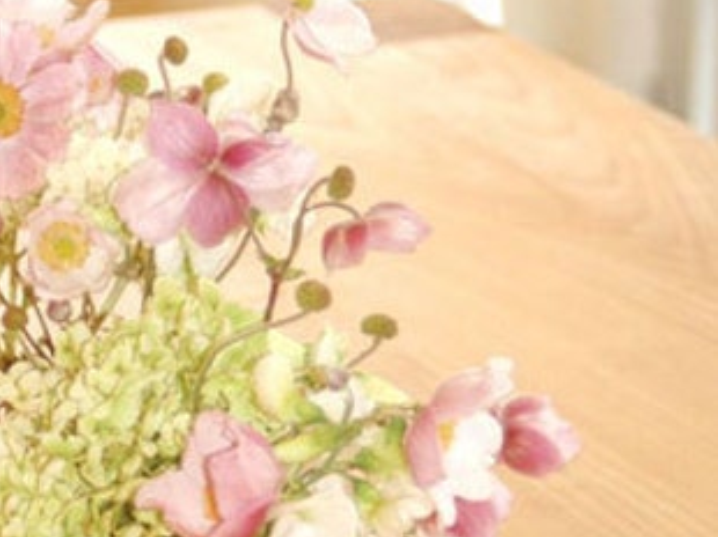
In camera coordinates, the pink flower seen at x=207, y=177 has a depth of 1.63 metres.
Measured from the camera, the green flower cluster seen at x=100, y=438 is 1.63 metres away.
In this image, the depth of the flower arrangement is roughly 1.67 metres.
